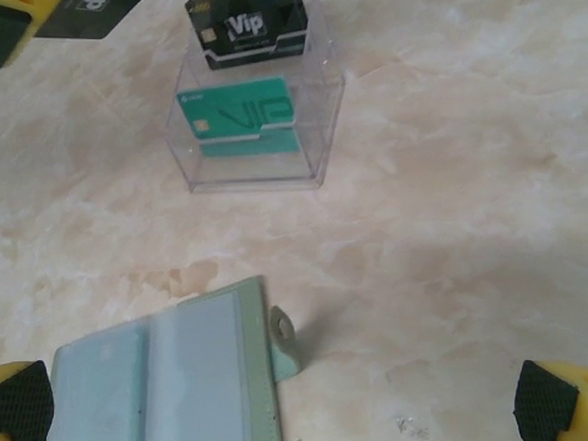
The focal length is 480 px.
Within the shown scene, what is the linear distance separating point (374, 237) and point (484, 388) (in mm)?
97

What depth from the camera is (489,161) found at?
0.271 m

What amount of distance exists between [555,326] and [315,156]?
16.9 centimetres

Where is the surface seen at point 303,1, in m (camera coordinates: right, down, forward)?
(0.006, -0.149, 0.322)

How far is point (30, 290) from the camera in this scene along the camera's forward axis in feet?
1.242

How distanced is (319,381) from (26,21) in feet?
0.691

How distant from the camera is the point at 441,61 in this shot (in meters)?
0.320

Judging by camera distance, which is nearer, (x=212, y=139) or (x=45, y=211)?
(x=212, y=139)

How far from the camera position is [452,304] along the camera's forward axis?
0.790ft

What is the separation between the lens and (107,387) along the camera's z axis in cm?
29.0

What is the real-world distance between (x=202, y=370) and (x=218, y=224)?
0.101 meters

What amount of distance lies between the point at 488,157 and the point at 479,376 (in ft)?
0.395

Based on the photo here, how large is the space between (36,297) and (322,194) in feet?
0.792

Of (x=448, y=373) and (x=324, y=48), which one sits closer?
(x=448, y=373)

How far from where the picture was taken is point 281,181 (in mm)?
325

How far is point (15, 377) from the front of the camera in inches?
3.24

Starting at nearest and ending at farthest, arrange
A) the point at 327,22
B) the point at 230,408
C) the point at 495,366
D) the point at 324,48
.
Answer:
1. the point at 495,366
2. the point at 230,408
3. the point at 324,48
4. the point at 327,22

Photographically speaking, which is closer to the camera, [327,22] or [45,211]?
[327,22]

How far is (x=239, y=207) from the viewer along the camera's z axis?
1.084 feet

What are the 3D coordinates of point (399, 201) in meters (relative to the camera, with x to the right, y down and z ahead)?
(0.061, -0.011, 0.281)

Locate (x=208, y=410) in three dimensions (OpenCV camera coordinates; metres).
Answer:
(-0.045, 0.101, 0.258)

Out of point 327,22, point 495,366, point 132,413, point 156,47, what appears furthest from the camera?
point 156,47

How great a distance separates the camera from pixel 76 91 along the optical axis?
0.510 m
